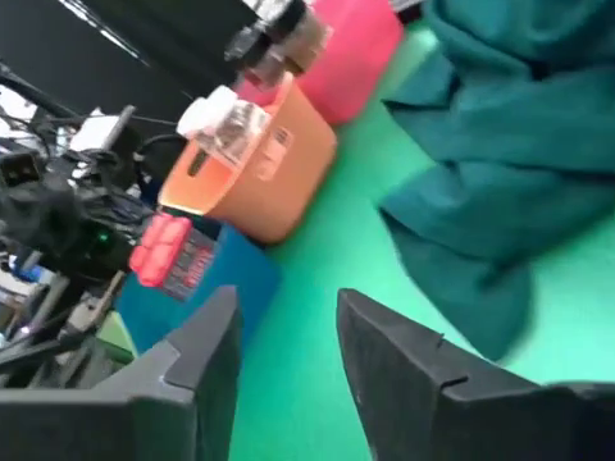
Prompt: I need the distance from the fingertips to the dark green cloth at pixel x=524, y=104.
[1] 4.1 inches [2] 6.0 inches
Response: 2

